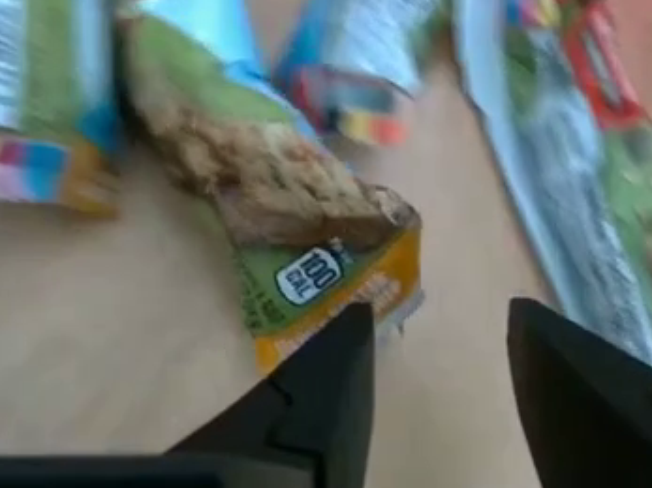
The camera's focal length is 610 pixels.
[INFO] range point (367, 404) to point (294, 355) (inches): 0.6
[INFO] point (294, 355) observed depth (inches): 3.3
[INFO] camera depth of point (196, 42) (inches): 4.6
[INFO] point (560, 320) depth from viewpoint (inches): 3.7
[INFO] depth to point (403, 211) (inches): 4.8
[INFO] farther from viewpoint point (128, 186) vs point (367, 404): point (128, 186)
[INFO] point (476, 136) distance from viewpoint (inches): 6.3
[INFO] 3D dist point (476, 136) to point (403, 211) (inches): 2.0
